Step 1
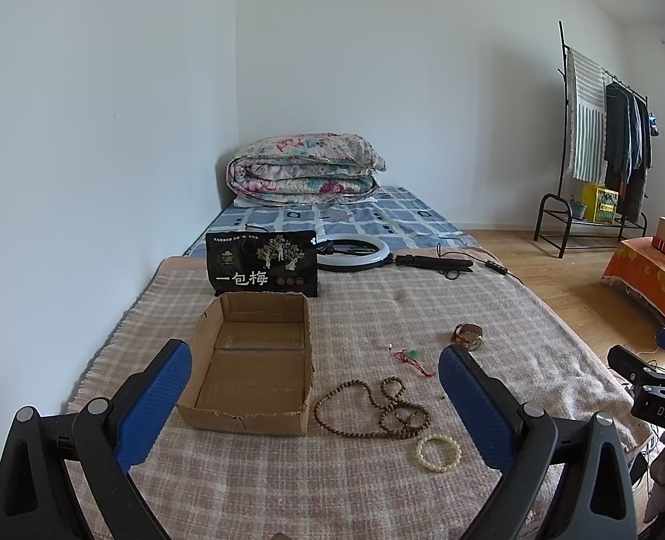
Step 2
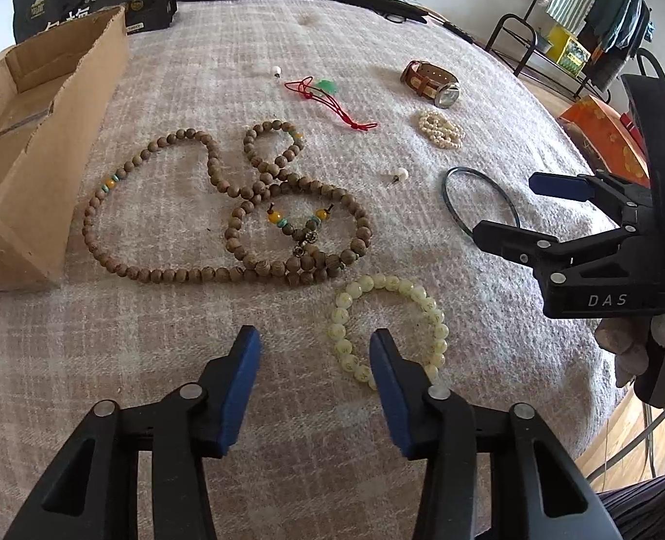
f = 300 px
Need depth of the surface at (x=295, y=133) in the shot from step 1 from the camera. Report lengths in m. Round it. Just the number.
1.70
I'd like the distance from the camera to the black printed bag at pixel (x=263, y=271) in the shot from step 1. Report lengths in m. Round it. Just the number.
0.62
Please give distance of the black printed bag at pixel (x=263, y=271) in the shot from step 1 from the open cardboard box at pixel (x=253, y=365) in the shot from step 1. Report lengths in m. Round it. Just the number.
0.23
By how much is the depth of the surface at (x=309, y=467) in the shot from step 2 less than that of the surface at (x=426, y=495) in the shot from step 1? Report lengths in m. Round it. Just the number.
0.15
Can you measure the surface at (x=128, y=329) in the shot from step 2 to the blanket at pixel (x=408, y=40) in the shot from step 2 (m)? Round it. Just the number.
0.45
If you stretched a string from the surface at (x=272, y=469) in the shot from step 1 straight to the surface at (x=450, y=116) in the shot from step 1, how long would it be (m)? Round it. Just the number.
2.09
